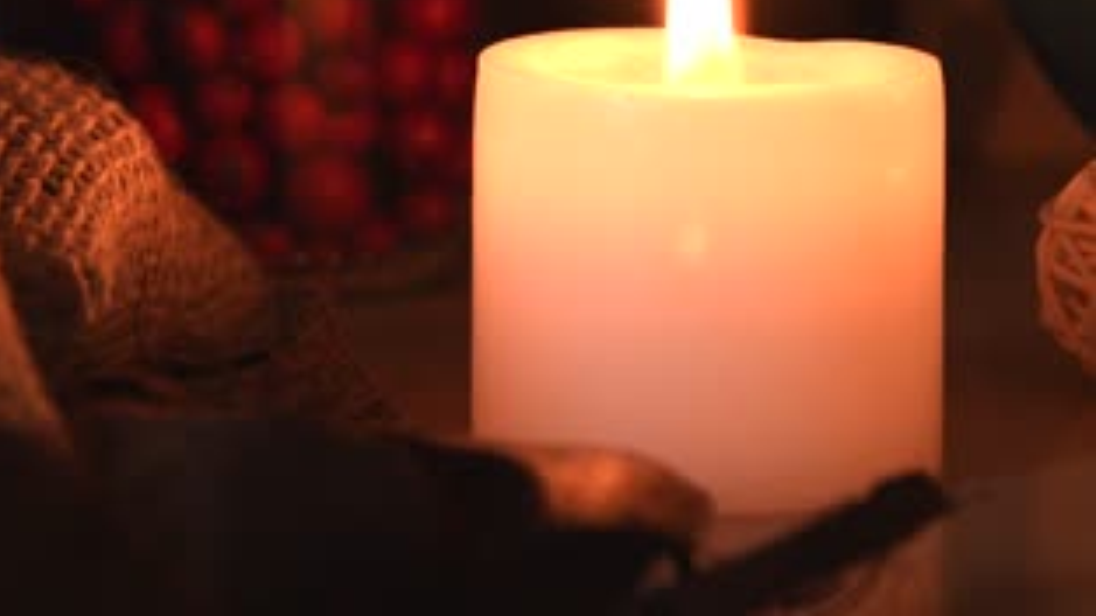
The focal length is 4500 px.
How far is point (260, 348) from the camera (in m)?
0.722
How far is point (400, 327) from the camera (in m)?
0.810
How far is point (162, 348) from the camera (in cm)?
70.0
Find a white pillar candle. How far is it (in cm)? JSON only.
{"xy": [712, 253], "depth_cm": 66.3}
